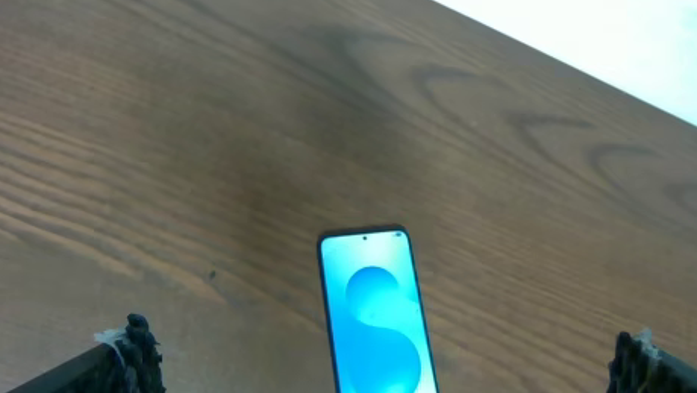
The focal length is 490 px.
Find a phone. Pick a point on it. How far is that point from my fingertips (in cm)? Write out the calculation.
Where the fingertips would meet: at (383, 367), depth ~ 9.5 cm
Phone: at (387, 384), depth ~ 35.6 cm
Ahead = object depth - fingertip depth = 35.6 - 9.5 = 26.1 cm
Right of the fingertips ~ 0.0 cm
Down from the fingertips ~ 10.5 cm
Straight-line distance = sqrt(ahead**2 + right**2 + down**2) = sqrt(26.1**2 + 0.0**2 + 10.5**2) = 28.1 cm
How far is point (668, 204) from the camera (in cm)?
52.6
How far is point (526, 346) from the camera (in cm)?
41.2
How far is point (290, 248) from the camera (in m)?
0.374
